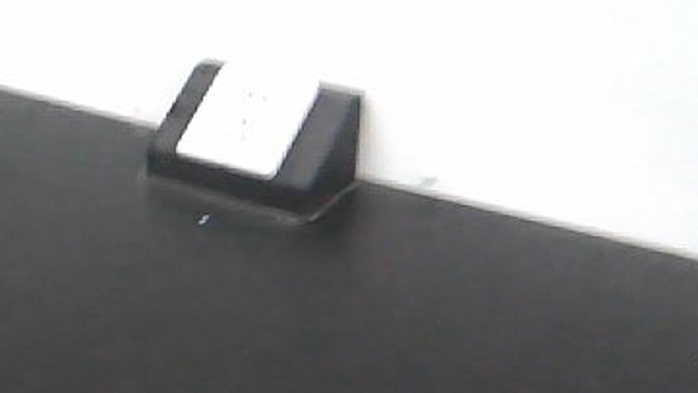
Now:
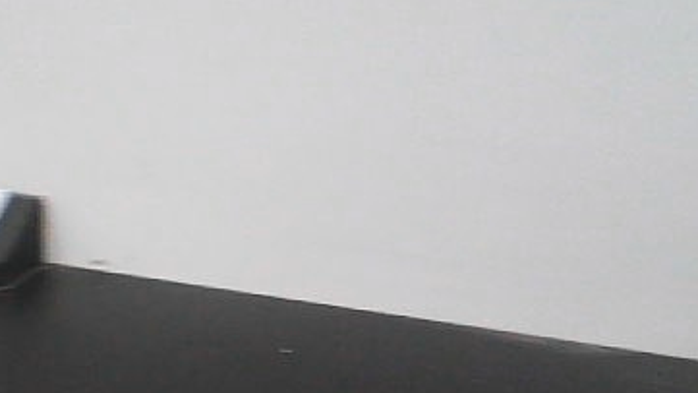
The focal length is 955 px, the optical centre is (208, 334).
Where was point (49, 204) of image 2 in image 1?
[366, 102]
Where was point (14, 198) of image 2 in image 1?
[323, 96]
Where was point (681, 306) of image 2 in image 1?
out of view
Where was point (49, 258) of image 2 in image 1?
[365, 173]
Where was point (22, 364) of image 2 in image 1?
[335, 357]
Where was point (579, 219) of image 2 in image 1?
out of view
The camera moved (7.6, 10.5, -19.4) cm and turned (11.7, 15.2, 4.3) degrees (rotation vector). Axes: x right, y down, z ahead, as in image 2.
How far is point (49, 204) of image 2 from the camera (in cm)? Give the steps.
Match in image 1: (366, 102)
Lens distortion: small
With the camera's turn undone = (366, 102) rotated by (-11.7, -15.2, -4.3) degrees = (99, 302)
Shift in y = 302 − 204 = 98 px
Pixels from centre = 302 − 334 = -32 px
Depth = (focal length × move down − pixels from centre × move ahead) / shift = (955 × 10.5 − (-32) × (-19.4)) / 98 = (10027.5 − 620.8) / 98 = 9406.7 / 98 = 96.0 cm
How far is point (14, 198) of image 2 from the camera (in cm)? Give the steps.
Match in image 1: (323, 96)
Lens distortion: small
With the camera's turn undone = (323, 96) rotated by (-11.7, -15.2, -4.3) degrees = (57, 298)
Shift in y = 298 − 198 = 100 px
Pixels from centre = 298 − 334 = -36 px
Depth = (focal length × move down − pixels from centre × move ahead) / shift = (955 × 10.5 − (-36) × (-19.4)) / 100 = (10027.5 − 698.4) / 100 = 9329.1 / 100 = 93.3 cm
